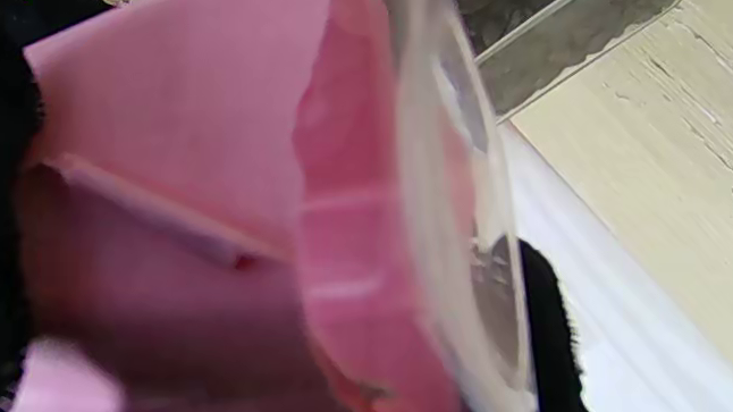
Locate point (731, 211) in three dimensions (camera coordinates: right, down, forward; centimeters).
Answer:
(17.1, 0.3, 35.7)

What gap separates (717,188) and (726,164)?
27 millimetres

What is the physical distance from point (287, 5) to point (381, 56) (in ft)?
0.043

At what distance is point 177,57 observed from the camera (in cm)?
7.6

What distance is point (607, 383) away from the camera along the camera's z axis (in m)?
0.518

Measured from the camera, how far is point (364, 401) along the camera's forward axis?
75 millimetres

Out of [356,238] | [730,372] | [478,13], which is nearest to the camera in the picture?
[356,238]

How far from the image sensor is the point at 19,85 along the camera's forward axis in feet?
0.217

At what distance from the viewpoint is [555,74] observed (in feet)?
0.767

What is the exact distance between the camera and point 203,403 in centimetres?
7.6

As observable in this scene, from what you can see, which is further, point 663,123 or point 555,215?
point 555,215

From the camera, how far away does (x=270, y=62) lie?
0.073 meters

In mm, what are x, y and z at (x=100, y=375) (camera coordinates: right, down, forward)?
(-34, 22, 75)

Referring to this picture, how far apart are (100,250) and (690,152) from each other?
337 millimetres

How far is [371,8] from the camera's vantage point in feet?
0.247

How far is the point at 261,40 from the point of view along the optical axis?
0.074 metres

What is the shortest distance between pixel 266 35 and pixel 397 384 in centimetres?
4.4

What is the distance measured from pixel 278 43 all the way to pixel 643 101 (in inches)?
12.42

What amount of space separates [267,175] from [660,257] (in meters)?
0.465

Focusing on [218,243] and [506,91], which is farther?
[506,91]

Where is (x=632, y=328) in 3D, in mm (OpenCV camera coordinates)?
(189, 90, 526)

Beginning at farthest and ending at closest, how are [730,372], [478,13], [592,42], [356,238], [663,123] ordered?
[730,372] > [663,123] > [592,42] > [478,13] > [356,238]
